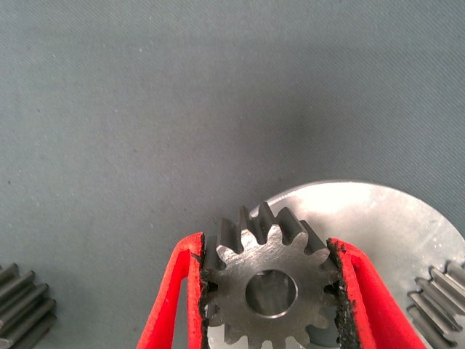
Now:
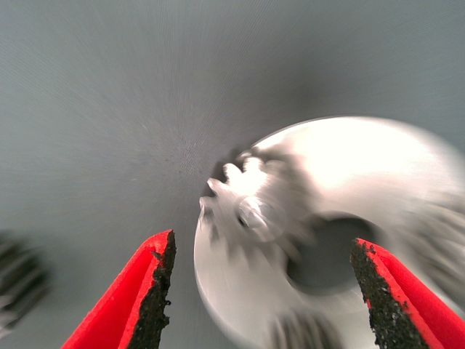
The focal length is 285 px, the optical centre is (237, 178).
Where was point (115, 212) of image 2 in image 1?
[129, 255]
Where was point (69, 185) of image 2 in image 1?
[88, 227]
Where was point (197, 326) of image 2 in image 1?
out of view
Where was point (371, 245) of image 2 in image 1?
on the gripper
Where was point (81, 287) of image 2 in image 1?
[85, 327]
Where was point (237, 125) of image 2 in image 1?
[253, 183]
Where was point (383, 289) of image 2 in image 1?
on the gripper
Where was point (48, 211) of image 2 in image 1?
[63, 250]
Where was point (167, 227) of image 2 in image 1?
hidden
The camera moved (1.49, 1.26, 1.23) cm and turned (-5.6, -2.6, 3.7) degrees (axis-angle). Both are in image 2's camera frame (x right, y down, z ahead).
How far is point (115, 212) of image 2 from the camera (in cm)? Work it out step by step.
Same point in image 1: (129, 255)
Lens distortion: small
Without the rotation = (129, 255) rotated by (5.6, 2.6, -3.7) degrees = (150, 231)
Parallax in x = 150 − 115 = 35 px
Pixels from centre = 150 − 237 = -87 px
Depth = (focal length × move right − pixels from centre × move ahead) / parallax = (285 × 1.49 − (-87) × 1.23) / 35 = (424.65 − (-107.01)) / 35 = 531.66 / 35 = 15.2 cm
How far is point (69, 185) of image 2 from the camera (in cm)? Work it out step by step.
Same point in image 1: (88, 227)
Lens distortion: small
Without the rotation = (88, 227) rotated by (5.6, 2.6, -3.7) degrees = (108, 207)
Parallax in x = 108 − 69 = 39 px
Pixels from centre = 108 − 237 = -129 px
Depth = (focal length × move right − pixels from centre × move ahead) / parallax = (285 × 1.49 − (-129) × 1.23) / 39 = (424.65 − (-158.67)) / 39 = 583.32 / 39 = 15.0 cm
